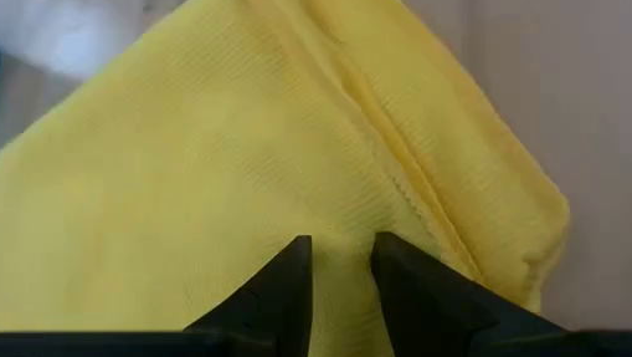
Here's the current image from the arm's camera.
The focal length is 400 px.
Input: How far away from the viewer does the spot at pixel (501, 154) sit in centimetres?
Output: 10.0 centimeters, roughly.
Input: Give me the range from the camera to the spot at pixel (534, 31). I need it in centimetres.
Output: It's roughly 11.0 centimeters from the lens.
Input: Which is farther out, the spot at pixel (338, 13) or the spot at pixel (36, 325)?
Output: Probably the spot at pixel (36, 325).
